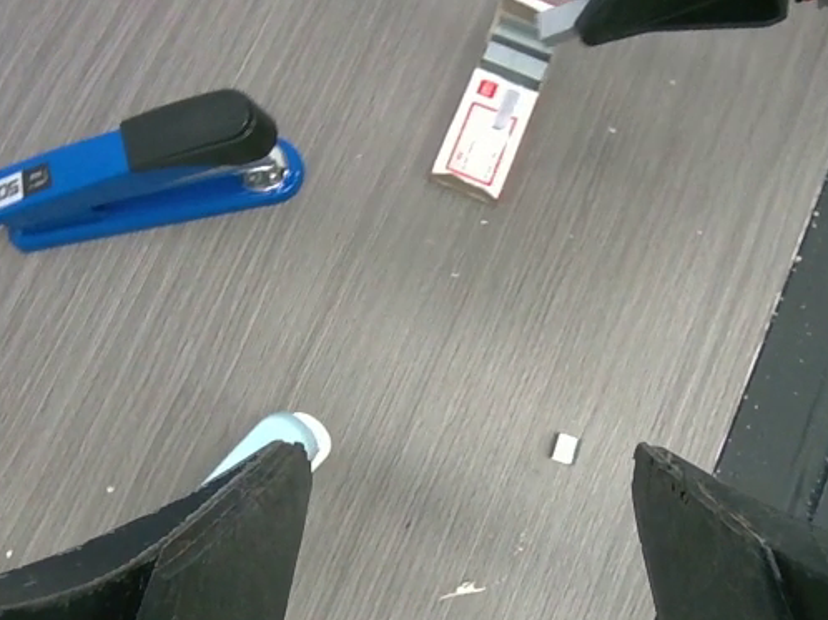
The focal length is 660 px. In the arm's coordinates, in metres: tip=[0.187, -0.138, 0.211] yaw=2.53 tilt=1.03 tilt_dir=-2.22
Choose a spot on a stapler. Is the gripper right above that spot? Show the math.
Stapler: pixel (205, 155)
Spot straight below the gripper: (446, 466)
Offset right in the image ~ -0.112 m
Offset up in the image ~ 0.140 m
Image right, in the arm's axes = (cos(yaw), sin(yaw)) = (cos(2.53), sin(2.53)) = (-0.819, 0.574)
Image up, in the arm's axes = (-sin(yaw), cos(yaw)) = (-0.574, -0.819)
Move = offset right * image right + offset up * image up = -0.112 * (-0.819, 0.574) + 0.140 * (-0.574, -0.819) = (0.011, -0.179) m
Target = tip + move = (0.187, -0.138) + (0.011, -0.179) = (0.198, -0.317) m
Distance to move = sqrt(0.011**2 + (-0.179)**2) = 0.179 m
Lined up (within 0.02 m)? 0.179 >= 0.02, so no
